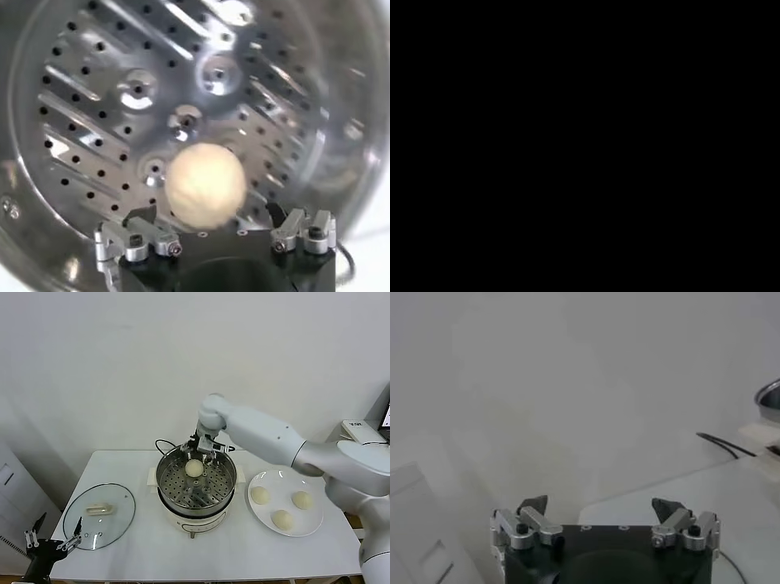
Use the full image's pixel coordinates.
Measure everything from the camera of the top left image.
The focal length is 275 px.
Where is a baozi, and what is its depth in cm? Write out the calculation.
Pixel: (204, 187)
Edges: (165, 186), (247, 186)
Size in pixels = 247 − 165 = 82 px
Physical size ≈ 7.0 cm
Depth = focal length × physical size ÷ size in pixels = 275 × 7.0 ÷ 82 = 23.5 cm
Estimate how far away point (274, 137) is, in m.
0.265
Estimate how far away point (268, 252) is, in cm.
14.7
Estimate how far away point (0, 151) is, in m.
0.191
